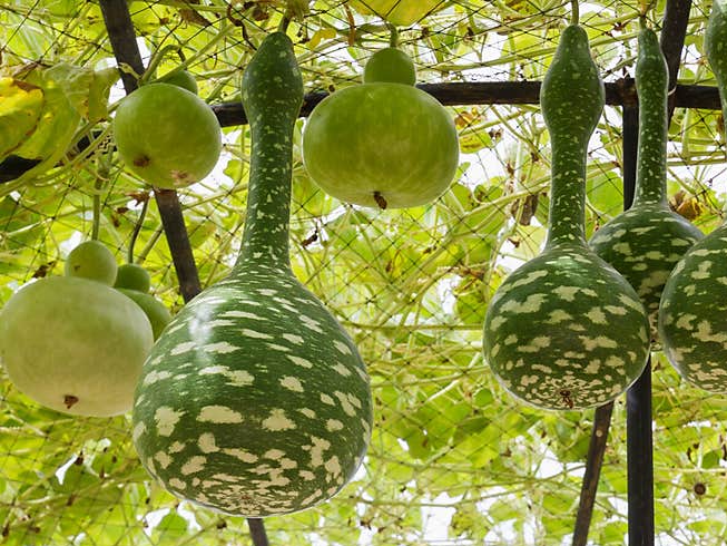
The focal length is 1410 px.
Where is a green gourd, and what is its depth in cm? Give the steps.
Pixel: (256, 352)
Opposite edges: (246, 516), (280, 31)
Apparent size = √((280 - 246)² + (516 - 31)²) = 486 px
Actual size ≈ 38.0 cm
Depth = focal length · actual size / apparent size = 1410 · 38.0 / 486 = 110.2 cm
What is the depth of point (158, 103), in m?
1.33
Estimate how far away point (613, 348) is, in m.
1.21
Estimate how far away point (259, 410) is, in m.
1.07
